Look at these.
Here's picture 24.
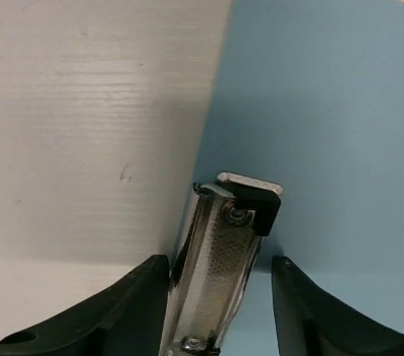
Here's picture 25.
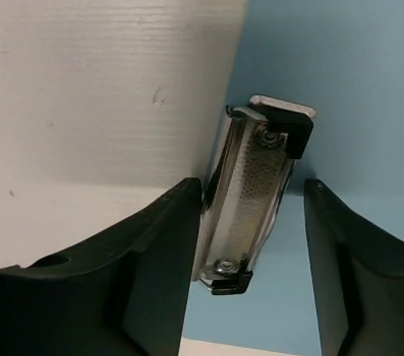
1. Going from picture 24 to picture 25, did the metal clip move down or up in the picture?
up
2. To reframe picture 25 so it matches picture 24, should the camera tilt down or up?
up
